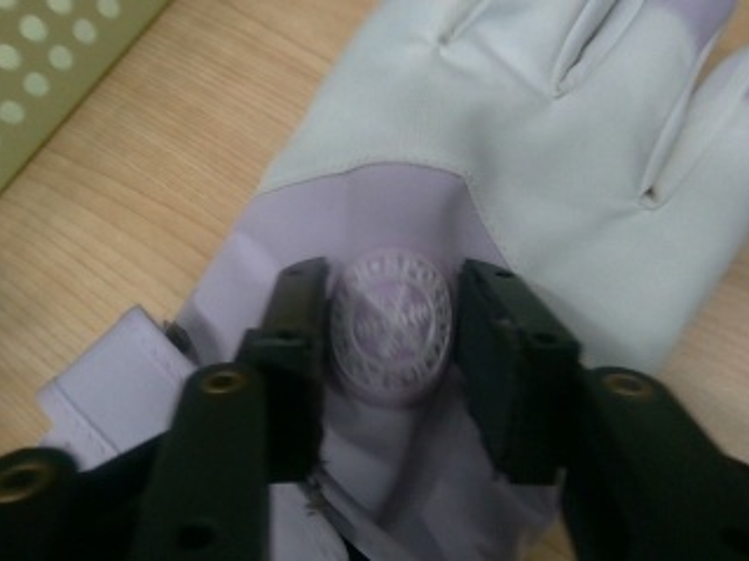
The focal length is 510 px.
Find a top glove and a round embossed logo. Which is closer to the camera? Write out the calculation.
Top glove: at (551, 153), depth ≈ 13.4 cm
Round embossed logo: at (392, 321), depth ≈ 9.5 cm
Depths: 9.5 < 13.4
Closer to the camera: round embossed logo
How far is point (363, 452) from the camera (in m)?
0.094
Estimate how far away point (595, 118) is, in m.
0.138
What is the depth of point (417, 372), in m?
0.094
